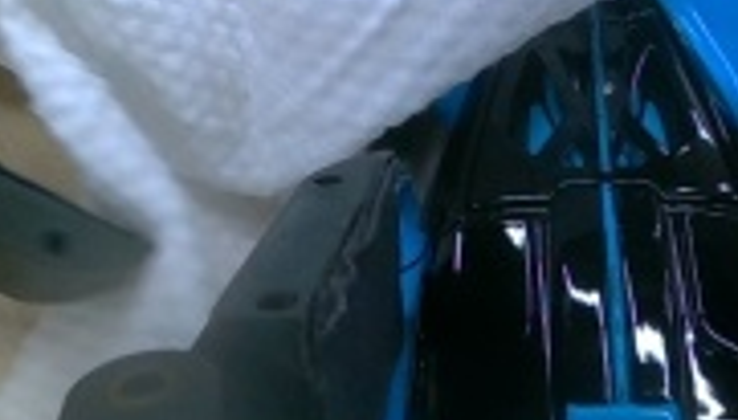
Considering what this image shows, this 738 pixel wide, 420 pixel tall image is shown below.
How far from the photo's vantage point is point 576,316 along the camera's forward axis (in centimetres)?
8.3

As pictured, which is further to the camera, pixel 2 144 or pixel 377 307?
pixel 2 144

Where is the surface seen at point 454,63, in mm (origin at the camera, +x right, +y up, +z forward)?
(10, 16, 98)

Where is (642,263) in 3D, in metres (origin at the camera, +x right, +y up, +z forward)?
(0.029, -0.006, 0.092)

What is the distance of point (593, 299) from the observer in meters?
0.084

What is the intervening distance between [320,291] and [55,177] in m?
0.108

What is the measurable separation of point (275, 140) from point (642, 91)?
45mm

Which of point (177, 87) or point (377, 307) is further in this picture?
point (177, 87)

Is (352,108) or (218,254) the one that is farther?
(218,254)

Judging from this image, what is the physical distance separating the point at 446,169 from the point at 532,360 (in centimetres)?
2.6

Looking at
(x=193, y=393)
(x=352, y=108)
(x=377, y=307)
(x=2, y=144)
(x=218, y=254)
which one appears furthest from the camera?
(x=2, y=144)

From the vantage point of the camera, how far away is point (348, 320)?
71 millimetres

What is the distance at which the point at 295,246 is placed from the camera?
0.073 m

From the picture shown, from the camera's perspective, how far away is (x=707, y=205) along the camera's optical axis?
0.092 metres

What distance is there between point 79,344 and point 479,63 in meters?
0.078

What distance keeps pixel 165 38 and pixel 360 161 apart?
0.152ft

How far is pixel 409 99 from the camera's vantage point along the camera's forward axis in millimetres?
102

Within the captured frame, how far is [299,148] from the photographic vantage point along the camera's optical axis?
10.8 centimetres

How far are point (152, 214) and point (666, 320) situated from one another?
7.0 cm

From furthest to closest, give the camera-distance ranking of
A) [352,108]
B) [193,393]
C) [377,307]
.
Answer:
[352,108] > [377,307] > [193,393]

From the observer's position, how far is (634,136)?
0.105 metres

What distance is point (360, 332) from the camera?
0.075 metres

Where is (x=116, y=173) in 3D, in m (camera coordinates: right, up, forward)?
(-0.032, 0.005, 0.124)
